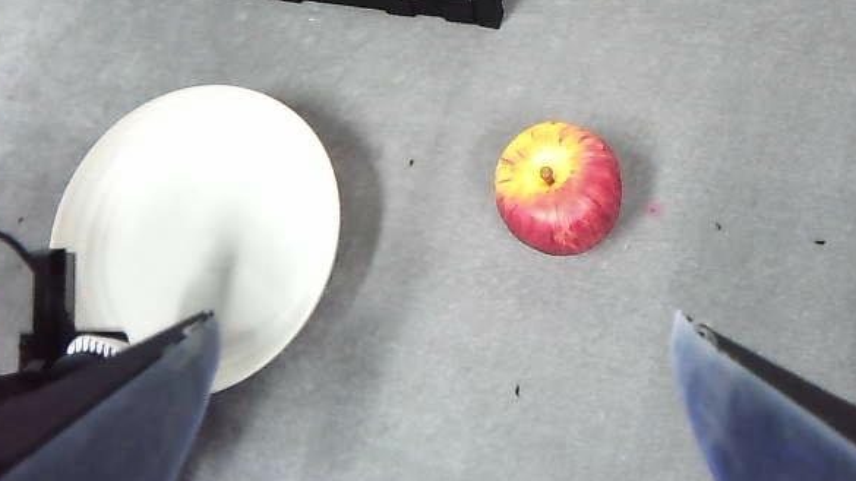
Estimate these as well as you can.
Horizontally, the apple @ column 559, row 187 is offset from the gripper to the right.
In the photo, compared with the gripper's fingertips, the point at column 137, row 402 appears lower.
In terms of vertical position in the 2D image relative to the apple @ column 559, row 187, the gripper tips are further down.
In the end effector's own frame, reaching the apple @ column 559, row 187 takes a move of 52 mm to the right, 45 mm down and 210 mm forward.
